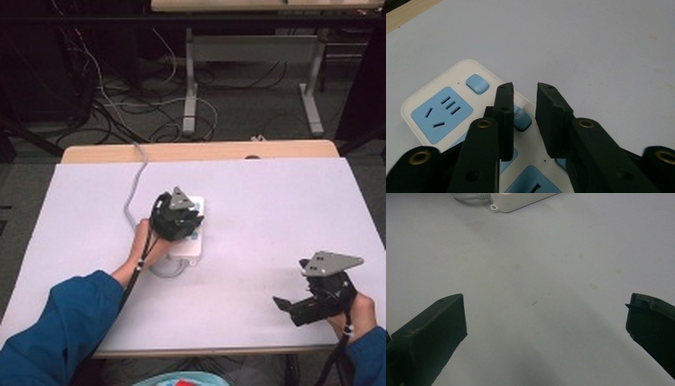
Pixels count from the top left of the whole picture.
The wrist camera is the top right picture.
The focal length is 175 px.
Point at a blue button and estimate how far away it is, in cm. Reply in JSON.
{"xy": [522, 120], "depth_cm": 9.9}
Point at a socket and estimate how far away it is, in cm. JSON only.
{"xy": [441, 113], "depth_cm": 12.1}
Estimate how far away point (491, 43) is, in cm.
19.6
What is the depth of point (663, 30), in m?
0.188
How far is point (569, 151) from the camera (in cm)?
7.6
